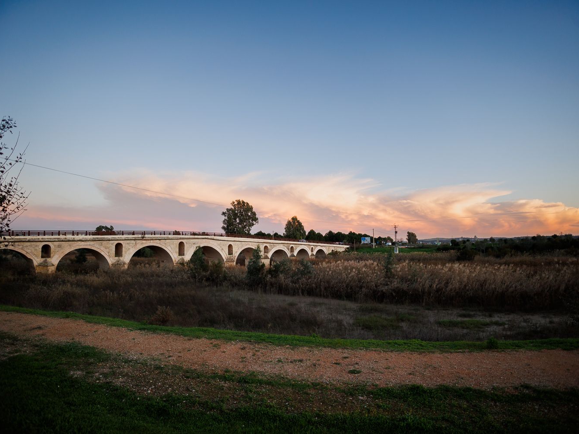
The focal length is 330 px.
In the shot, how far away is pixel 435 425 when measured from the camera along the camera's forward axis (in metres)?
4.28

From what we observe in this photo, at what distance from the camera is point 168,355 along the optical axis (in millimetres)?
7016

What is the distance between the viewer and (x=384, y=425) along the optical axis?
4.31m

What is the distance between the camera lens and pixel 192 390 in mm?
5316

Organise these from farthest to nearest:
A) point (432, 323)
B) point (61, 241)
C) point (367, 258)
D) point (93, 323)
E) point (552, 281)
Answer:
point (367, 258) → point (61, 241) → point (552, 281) → point (432, 323) → point (93, 323)

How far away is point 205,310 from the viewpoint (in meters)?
13.5

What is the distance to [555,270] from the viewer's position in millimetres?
18067

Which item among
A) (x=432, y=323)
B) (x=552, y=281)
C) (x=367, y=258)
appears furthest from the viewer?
(x=367, y=258)

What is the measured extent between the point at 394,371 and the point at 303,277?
53.5ft

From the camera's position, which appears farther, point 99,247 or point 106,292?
point 99,247

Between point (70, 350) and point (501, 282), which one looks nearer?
point (70, 350)

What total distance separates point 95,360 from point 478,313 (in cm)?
1403

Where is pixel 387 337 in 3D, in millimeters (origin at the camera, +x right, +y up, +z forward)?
(3016, -3732, 10055)

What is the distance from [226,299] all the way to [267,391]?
1187cm

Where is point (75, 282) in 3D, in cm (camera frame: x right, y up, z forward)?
(-1424, -438, 2210)

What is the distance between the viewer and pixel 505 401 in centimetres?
484

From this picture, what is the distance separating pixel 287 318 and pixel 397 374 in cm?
683

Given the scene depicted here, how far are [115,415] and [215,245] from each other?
43.2 m

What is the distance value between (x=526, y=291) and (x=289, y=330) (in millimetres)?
11511

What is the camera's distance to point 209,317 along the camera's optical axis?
12423 mm

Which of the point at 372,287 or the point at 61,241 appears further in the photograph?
the point at 61,241

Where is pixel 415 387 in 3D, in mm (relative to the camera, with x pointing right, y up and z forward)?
(2045, -2781, 5281)

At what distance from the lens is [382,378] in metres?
5.77
